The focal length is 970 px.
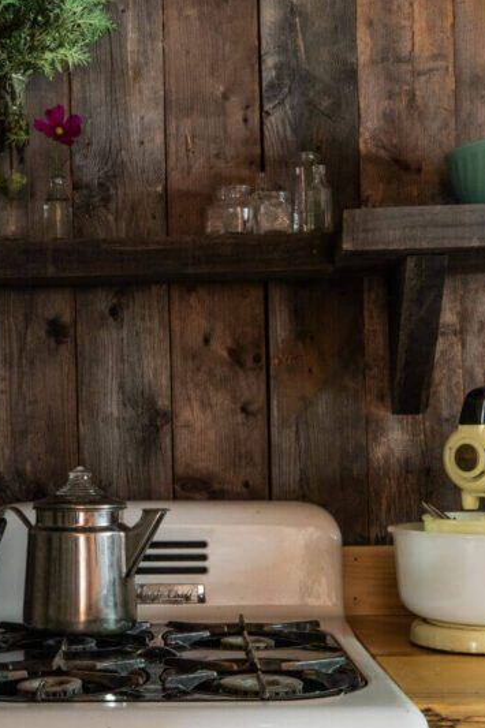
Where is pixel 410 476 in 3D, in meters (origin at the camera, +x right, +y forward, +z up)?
(0.28, 1.63, -0.19)

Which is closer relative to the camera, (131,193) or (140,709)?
(140,709)

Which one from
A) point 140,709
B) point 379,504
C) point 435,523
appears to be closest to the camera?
point 140,709

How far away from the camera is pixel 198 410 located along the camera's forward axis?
1.63 meters

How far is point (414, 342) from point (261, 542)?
1.26 feet

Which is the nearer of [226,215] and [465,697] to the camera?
[465,697]

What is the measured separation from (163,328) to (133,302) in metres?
0.07

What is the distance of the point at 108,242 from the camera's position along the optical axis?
1.51 meters

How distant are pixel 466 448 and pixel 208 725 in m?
0.61

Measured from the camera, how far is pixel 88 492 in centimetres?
130

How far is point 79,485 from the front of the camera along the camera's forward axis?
4.28ft

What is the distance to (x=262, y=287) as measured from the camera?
1657 mm

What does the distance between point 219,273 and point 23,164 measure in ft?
1.34

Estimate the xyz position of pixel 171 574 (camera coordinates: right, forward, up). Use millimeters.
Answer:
(-110, 1479, -327)

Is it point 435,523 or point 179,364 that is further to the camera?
point 179,364

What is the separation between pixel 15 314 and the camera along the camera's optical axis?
164 cm

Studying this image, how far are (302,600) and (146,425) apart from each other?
391 millimetres

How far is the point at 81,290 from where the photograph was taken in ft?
5.38

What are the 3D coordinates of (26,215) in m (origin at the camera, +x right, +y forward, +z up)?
(-0.37, 1.65, 0.25)

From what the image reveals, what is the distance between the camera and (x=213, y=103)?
5.49ft

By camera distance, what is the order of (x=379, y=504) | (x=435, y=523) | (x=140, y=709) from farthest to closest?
(x=379, y=504)
(x=435, y=523)
(x=140, y=709)

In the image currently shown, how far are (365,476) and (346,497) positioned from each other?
5 cm

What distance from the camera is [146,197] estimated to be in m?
1.66
